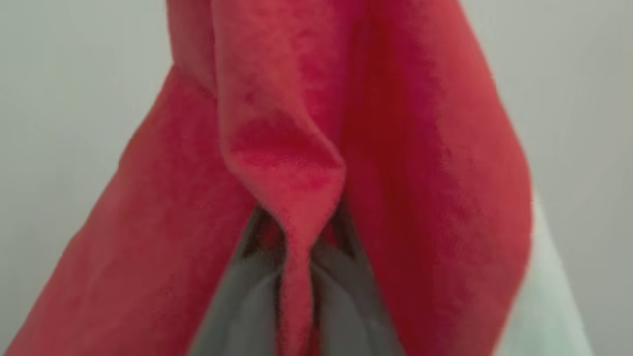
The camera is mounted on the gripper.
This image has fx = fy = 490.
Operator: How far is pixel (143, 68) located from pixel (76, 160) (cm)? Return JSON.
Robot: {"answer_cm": 9.2}
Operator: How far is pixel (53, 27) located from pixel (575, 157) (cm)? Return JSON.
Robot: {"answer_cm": 57.8}
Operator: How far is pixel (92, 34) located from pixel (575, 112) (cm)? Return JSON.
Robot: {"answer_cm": 52.2}
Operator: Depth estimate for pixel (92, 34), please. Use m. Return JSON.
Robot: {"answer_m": 0.343}
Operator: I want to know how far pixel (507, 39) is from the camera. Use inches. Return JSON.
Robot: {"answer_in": 19.3}
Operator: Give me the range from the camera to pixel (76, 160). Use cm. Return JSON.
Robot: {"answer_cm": 37.5}
